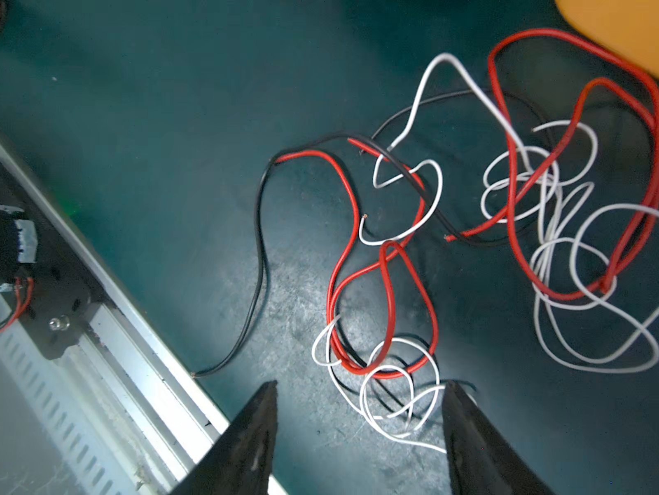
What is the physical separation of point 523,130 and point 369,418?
190mm

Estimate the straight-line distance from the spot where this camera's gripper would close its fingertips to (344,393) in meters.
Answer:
0.093

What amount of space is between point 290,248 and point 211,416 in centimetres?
13.0

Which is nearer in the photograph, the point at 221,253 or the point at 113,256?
the point at 221,253

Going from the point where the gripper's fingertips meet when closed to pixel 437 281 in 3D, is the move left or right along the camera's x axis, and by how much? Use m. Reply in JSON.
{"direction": "right", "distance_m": 0.059}

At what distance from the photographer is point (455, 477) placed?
78 millimetres

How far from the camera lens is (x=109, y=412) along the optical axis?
0.800 feet

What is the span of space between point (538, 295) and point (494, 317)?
26 mm

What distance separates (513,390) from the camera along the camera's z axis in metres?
0.152

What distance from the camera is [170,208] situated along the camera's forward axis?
0.781ft

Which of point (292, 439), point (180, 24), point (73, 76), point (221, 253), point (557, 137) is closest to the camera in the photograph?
point (557, 137)

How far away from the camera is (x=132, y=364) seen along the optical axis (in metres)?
0.242

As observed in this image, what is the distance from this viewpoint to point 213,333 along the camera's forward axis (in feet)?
0.721

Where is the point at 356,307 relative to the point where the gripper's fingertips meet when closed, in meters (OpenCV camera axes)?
(0.010, -0.010, 0.089)

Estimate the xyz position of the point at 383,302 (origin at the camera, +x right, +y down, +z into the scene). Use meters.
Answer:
(0.036, 0.033, 0.178)

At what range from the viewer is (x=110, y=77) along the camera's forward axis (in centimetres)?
26.6

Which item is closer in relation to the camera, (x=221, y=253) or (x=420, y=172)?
(x=420, y=172)

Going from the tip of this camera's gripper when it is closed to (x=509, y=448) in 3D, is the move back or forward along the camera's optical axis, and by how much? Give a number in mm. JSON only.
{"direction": "back", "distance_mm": 32}

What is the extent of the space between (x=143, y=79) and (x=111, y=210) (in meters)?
0.109

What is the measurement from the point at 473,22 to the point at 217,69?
0.193 m

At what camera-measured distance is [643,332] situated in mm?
132

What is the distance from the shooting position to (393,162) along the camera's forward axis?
17.0cm

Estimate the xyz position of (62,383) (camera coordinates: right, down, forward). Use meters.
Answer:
(-0.219, 0.105, 0.261)

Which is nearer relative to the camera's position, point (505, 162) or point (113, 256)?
point (505, 162)

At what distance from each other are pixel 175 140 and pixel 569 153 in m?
0.282

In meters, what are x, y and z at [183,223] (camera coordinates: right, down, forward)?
(-0.114, -0.019, 0.233)

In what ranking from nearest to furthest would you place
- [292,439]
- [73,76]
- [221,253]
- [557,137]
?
[557,137], [292,439], [221,253], [73,76]
